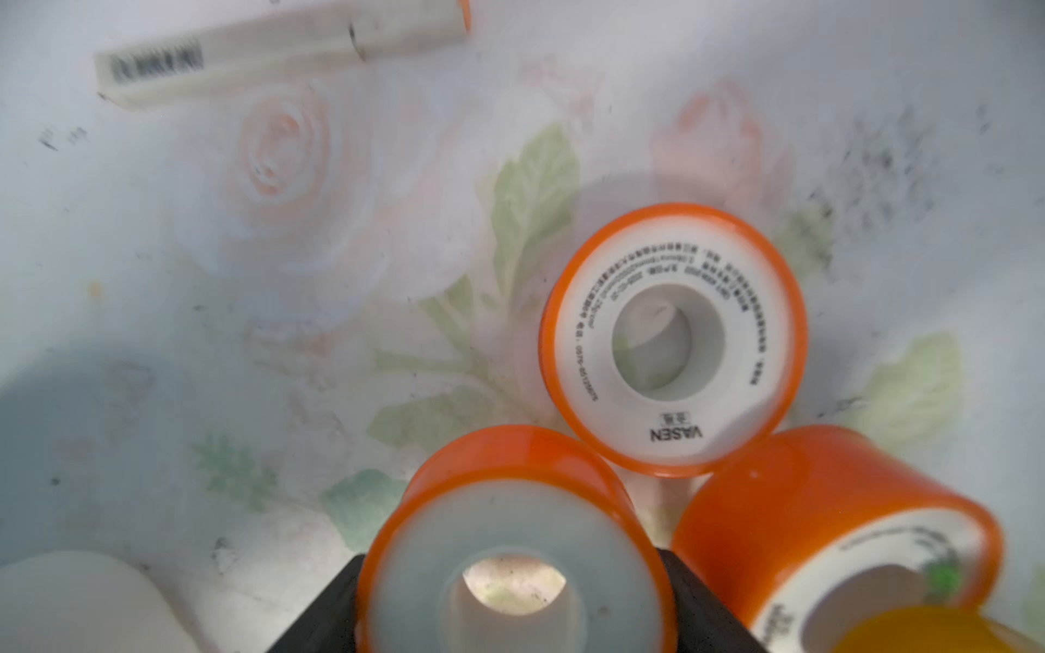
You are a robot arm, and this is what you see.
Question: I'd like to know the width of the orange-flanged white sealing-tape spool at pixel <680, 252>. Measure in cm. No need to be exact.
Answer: 7 centimetres

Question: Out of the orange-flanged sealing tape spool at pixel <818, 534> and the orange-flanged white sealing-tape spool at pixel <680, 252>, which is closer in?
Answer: The orange-flanged sealing tape spool

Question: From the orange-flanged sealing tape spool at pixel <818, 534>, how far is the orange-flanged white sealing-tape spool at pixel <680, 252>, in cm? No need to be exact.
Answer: 7 centimetres

